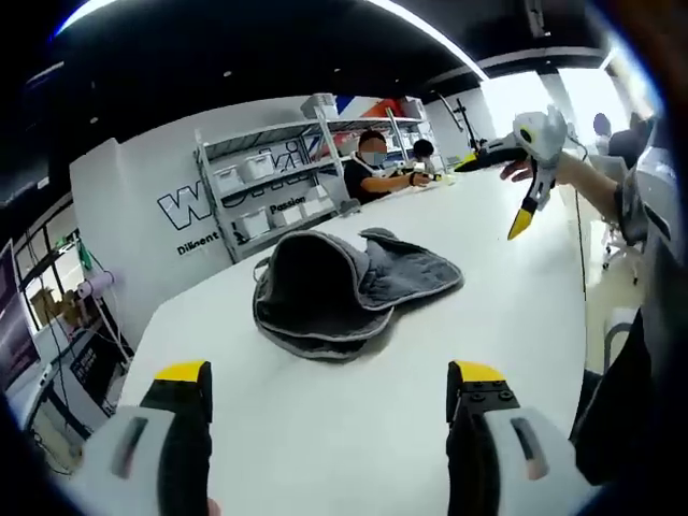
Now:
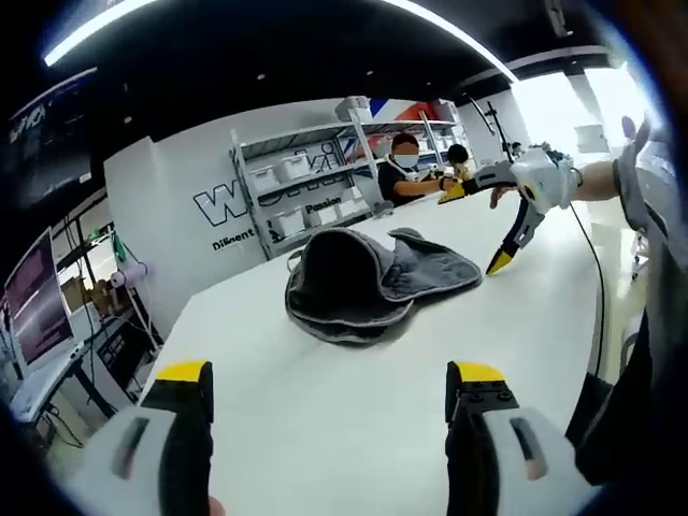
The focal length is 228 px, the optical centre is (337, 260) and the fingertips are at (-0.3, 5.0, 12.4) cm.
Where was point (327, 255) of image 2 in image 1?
[297, 261]
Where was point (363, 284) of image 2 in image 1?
[339, 292]
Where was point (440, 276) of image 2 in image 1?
[419, 279]
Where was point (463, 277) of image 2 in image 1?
[444, 280]
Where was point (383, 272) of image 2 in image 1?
[359, 278]
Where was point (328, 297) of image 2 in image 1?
[301, 307]
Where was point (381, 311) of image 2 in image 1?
[360, 321]
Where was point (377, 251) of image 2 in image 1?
[352, 255]
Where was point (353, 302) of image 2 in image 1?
[328, 312]
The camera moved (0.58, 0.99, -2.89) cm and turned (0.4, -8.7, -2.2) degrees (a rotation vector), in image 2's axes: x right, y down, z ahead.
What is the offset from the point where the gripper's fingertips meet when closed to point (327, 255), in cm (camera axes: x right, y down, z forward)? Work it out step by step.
In image 1: (297, 261)
Lens distortion: small
With the camera's turn undone = (297, 261) rotated by (-0.4, 8.7, 2.2) degrees = (332, 262)
Parallax in y = 262 − 255 = 7 px, too small to triangulate
Depth ≈ 33.6 cm
Right of the camera = (x − centre x) × depth / focal length = (327 − 337) × 33.6 / 228 = -1.5 cm
Down from the camera = (y − centre y) × depth / focal length = (255 − 260) × 33.6 / 228 = -0.7 cm
From the fingertips = (right, down, depth) − fingertips = (-1.5, -0.7, 33.6) − (-0.3, 5.0, 12.4) = (-1.2, -5.7, 21.2) cm
If I closed now, would that point be between the fingertips? no
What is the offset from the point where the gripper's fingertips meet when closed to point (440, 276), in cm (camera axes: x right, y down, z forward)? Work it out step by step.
In image 1: (419, 279)
Lens distortion: too large to triangulate
Depth ≈ 33.1 cm
Right of the camera ≈ 16.2 cm
Down from the camera ≈ 2.6 cm
From the fingertips = (right, down, depth) − fingertips = (16.2, 2.6, 33.1) − (-0.3, 5.0, 12.4) = (16.5, -2.4, 20.7) cm
If I closed now, would that point be between the fingertips? no
